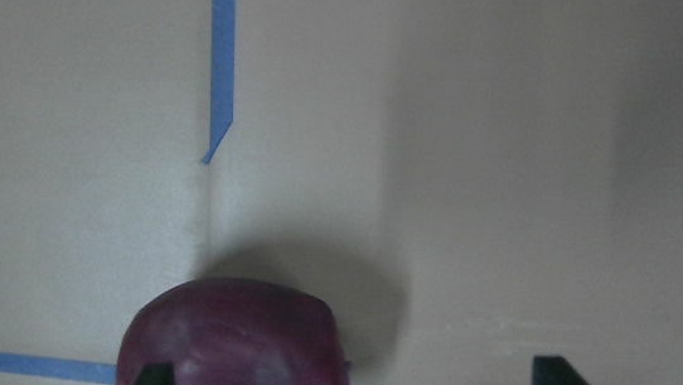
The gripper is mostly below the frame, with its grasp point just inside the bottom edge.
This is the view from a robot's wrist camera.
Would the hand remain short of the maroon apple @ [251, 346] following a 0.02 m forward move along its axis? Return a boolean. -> true
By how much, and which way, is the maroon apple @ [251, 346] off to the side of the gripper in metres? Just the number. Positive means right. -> -0.030
